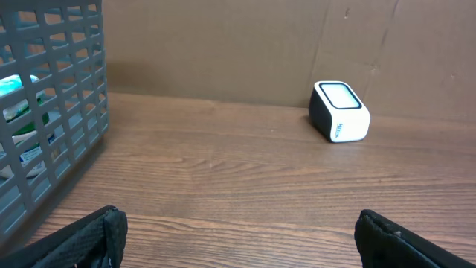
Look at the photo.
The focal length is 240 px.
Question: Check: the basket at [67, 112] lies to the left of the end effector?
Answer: Yes.

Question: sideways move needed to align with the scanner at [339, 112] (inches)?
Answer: 7.6 right

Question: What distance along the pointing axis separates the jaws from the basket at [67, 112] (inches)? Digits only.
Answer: 7.4

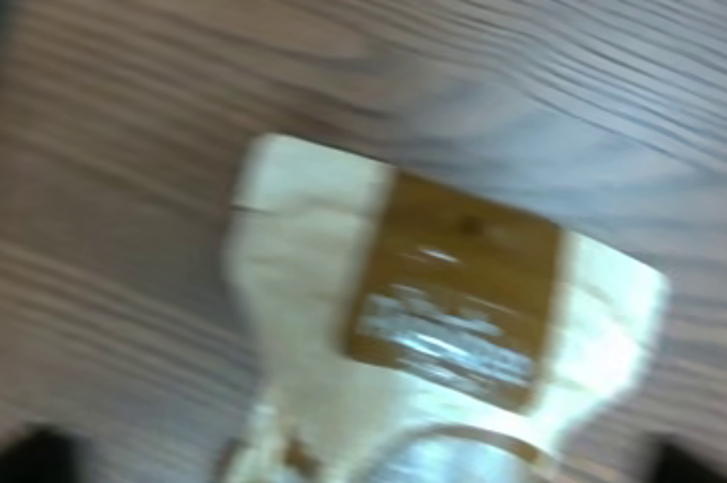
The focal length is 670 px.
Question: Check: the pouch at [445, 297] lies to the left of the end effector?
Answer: No.

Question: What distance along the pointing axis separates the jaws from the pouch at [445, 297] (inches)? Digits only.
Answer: 4.4

